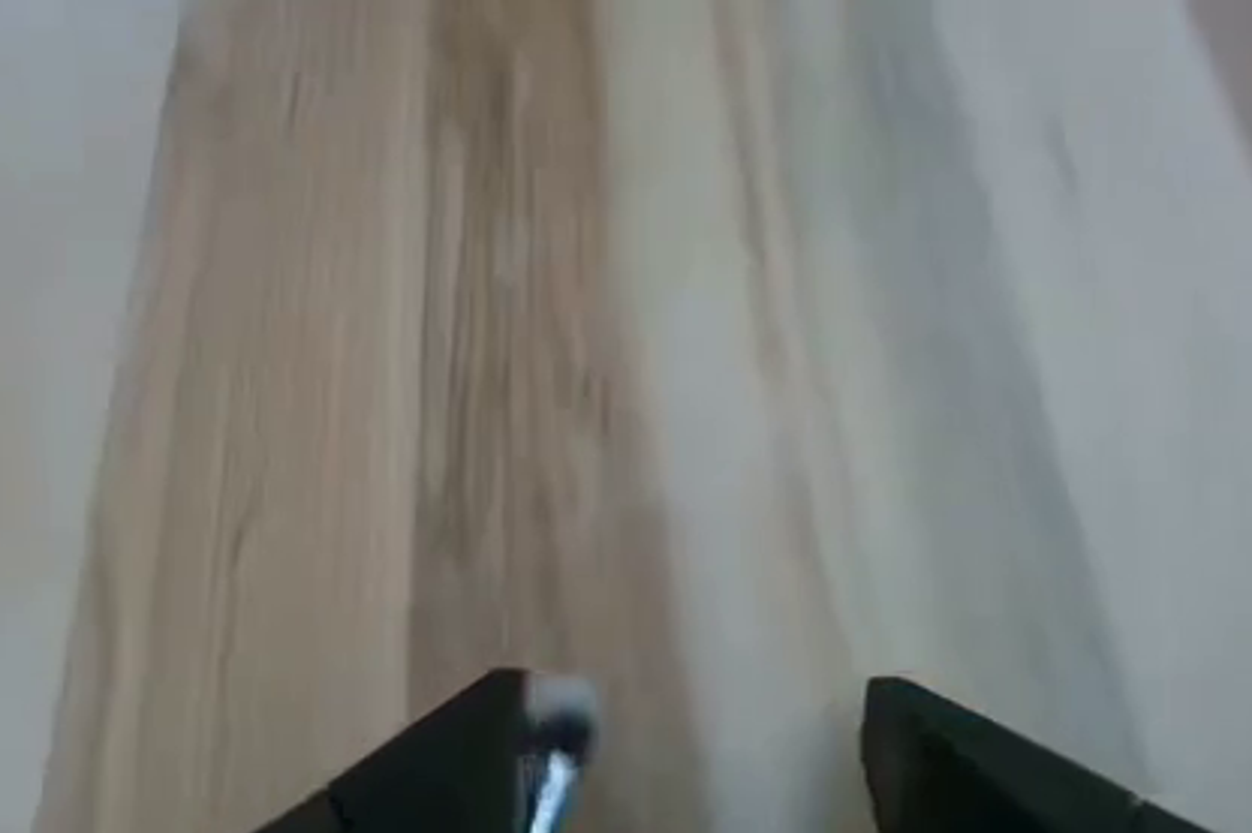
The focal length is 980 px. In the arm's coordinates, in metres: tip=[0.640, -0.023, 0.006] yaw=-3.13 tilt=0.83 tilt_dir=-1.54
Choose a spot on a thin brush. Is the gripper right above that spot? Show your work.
Thin brush: at (543, 828)
Where the gripper would land: (699, 739)
Gap right in the picture ~ -0.019 m
Gap up in the picture ~ -0.011 m
Picture right, in the arm's axes = (cos(yaw), sin(yaw)) = (cos(-3.13), sin(-3.13)) = (-1.000, -0.012)
Picture up, in the arm's axes = (-sin(yaw), cos(yaw)) = (0.012, -1.000)
Move = gap right * picture right + gap up * picture up = -0.019 * (-1.000, -0.012) + (-0.011) * (0.012, -1.000) = (0.019, 0.011) m
Target = tip + move = (0.640, -0.023) + (0.019, 0.011) = (0.659, -0.012) m
Distance to move = sqrt(0.019**2 + 0.011**2) = 0.022 m
Lined up (within 0.02 m)? 0.022 >= 0.02, so no
